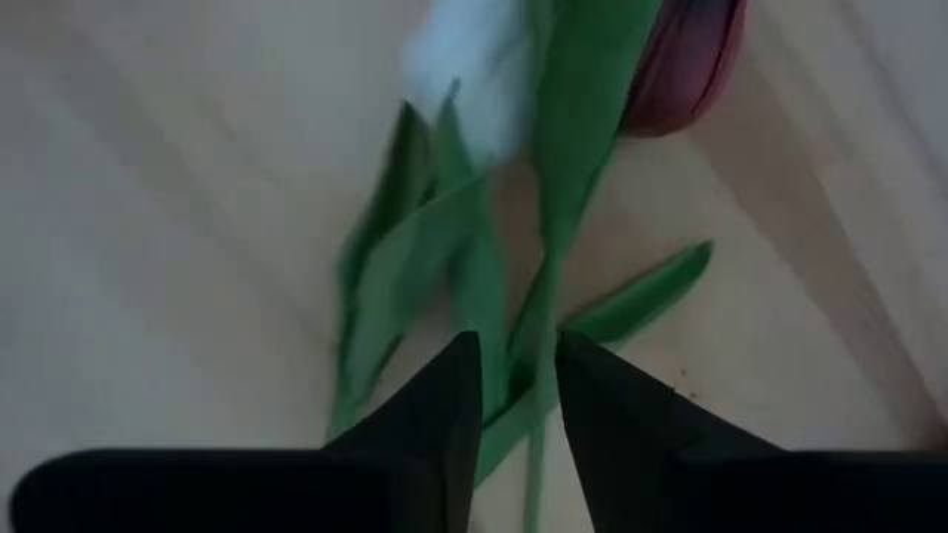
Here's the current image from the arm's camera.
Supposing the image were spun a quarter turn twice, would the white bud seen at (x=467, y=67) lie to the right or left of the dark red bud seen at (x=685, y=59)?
Right
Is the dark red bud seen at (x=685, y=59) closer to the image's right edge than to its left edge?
Yes
